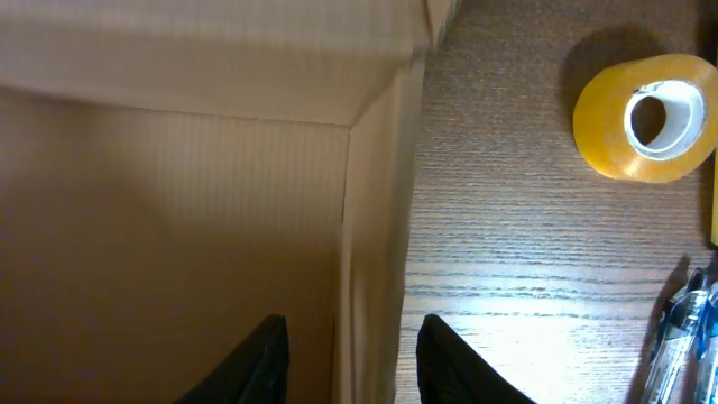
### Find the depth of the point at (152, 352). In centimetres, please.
16.8 cm

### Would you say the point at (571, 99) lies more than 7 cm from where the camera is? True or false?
true

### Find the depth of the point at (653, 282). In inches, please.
7.4 in

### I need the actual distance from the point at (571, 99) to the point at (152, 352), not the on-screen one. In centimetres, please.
22.7 cm

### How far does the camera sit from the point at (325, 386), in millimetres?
179 mm

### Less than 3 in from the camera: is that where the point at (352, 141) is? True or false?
false

